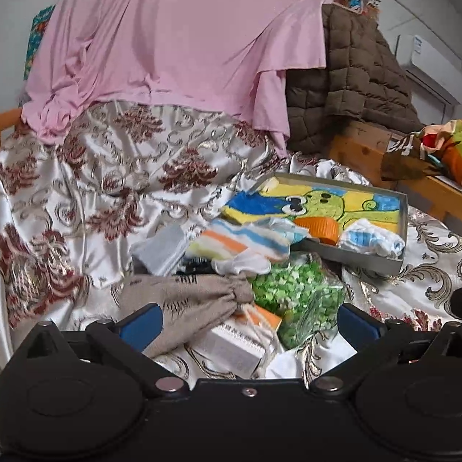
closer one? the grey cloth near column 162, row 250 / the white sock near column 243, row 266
the white sock
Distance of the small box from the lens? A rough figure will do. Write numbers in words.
twenty-six centimetres
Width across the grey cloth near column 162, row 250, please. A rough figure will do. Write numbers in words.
five centimetres
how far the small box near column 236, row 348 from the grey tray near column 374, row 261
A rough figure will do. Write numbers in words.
twenty-seven centimetres
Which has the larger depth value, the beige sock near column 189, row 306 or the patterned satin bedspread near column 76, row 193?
the patterned satin bedspread
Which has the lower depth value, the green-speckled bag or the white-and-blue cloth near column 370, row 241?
the green-speckled bag
